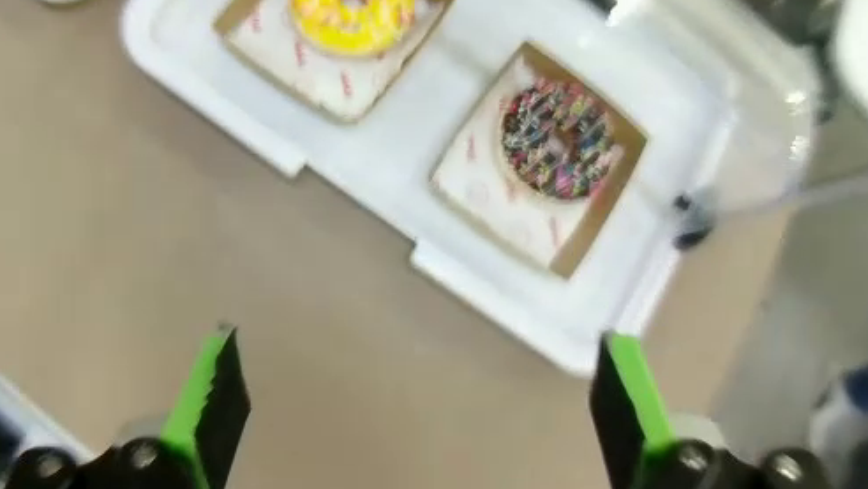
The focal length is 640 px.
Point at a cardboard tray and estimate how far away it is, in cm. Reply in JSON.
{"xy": [627, 135], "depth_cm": 48.4}
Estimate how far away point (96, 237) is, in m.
0.431
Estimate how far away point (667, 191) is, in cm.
50.5
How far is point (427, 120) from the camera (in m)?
0.484
